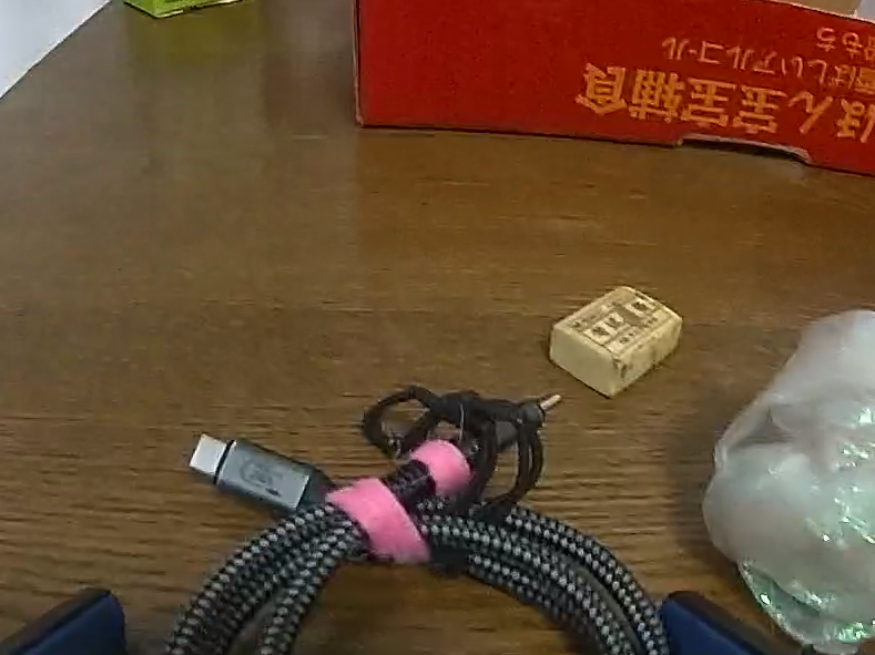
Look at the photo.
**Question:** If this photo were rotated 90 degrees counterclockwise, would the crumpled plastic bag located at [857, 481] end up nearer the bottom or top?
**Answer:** Top.

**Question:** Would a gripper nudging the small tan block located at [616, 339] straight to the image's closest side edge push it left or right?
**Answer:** Right.

